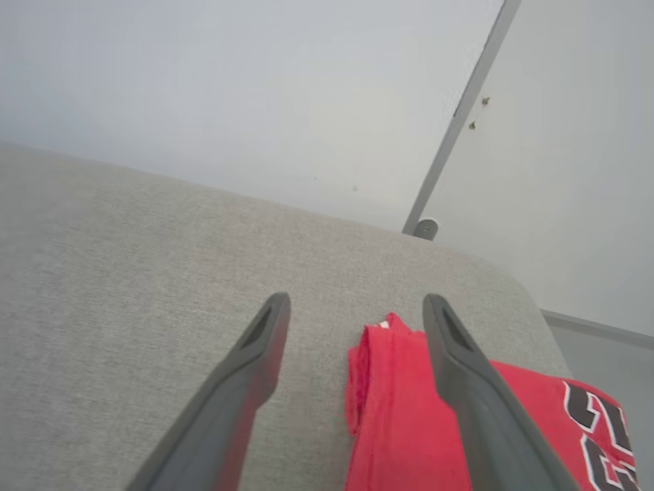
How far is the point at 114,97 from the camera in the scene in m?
0.48

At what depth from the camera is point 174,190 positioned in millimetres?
352

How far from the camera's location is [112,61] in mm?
444

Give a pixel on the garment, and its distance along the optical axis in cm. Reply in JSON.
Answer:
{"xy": [394, 409], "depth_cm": 20.0}

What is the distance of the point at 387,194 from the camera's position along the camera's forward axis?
0.55 meters

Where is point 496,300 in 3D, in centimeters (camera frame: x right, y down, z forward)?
(18.7, 6.1, 36.1)

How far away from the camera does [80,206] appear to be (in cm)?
29.8

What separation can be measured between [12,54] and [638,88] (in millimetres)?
858

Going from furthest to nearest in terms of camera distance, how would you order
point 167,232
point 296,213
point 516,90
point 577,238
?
1. point 577,238
2. point 516,90
3. point 296,213
4. point 167,232

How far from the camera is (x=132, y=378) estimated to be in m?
0.20

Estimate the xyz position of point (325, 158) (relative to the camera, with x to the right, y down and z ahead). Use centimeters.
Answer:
(-0.2, -13.2, 51.8)

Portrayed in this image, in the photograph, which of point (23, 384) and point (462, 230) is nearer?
point (23, 384)

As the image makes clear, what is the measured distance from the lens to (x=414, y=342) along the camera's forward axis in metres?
0.23

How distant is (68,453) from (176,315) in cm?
9.2

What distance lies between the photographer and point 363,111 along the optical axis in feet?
1.53

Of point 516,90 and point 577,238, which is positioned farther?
point 577,238

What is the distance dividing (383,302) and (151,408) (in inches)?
7.46

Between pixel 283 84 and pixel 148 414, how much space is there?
15.86 inches
